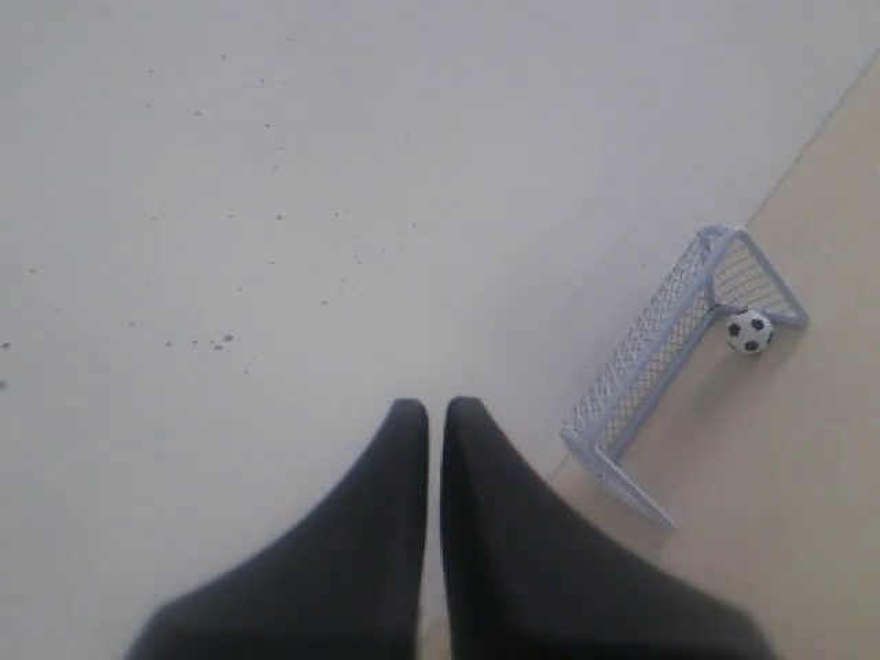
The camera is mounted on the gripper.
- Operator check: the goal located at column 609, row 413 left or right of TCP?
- Going by the photo, right.
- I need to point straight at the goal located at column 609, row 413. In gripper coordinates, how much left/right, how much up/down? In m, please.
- It's 0.116 m to the right and 0.164 m down.
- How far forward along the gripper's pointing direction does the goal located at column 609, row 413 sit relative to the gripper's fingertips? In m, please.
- About 0.307 m, forward only.
